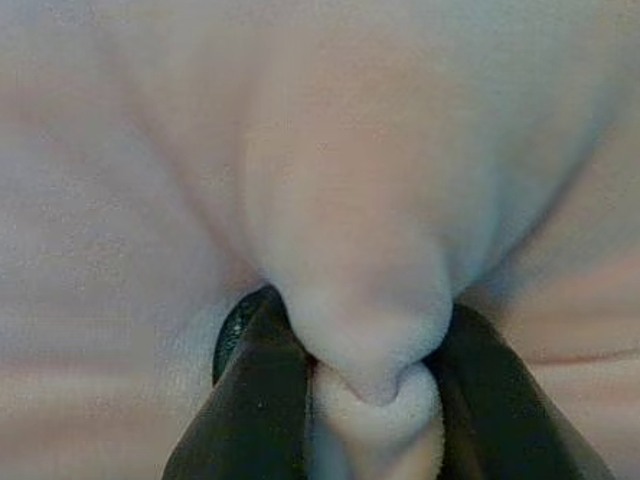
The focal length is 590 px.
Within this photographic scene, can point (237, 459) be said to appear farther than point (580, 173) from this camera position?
No

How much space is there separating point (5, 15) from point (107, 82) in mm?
16

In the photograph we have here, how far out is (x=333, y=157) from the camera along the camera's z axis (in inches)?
2.82

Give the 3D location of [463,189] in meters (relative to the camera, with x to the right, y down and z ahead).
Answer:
(0.018, -0.006, 0.074)

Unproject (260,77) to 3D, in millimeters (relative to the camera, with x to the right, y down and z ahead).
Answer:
(-8, -20, 75)

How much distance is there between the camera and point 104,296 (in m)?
0.09

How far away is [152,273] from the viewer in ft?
0.31

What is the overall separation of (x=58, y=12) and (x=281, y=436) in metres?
0.06

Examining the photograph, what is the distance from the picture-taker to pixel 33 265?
9.1cm

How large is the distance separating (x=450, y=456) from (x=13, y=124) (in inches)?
3.01

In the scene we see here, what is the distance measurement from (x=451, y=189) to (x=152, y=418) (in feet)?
0.20

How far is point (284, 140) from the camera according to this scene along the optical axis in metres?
0.07

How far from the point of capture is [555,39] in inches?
2.85

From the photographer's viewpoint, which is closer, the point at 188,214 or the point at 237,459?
the point at 237,459

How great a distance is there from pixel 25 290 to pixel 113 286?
0.044 ft

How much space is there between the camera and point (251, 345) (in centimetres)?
7.2

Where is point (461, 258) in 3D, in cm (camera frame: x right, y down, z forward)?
(1.9, 0.3, 7.9)

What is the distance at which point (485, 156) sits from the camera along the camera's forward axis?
7.4 cm

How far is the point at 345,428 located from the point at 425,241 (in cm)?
2.5

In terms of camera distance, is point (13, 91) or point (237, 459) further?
point (13, 91)

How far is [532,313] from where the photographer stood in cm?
9.0
